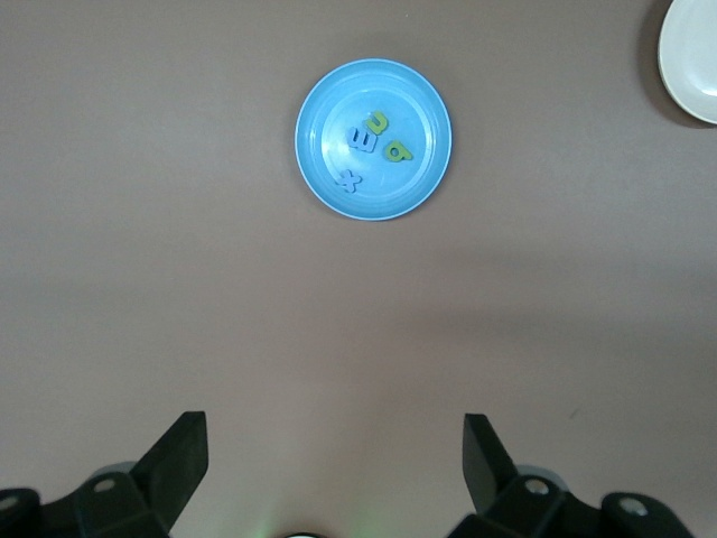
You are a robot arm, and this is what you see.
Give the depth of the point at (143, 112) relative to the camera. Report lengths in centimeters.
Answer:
57.8
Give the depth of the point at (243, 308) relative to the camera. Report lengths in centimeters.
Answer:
62.5
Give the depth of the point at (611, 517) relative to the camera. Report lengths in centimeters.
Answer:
9.3
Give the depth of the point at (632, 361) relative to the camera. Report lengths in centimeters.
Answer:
62.2
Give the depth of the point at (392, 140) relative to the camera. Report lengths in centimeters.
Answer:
56.9
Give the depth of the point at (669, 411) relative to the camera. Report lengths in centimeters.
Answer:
63.4
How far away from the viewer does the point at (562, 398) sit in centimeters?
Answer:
63.5
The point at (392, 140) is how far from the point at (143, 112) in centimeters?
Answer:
33.6
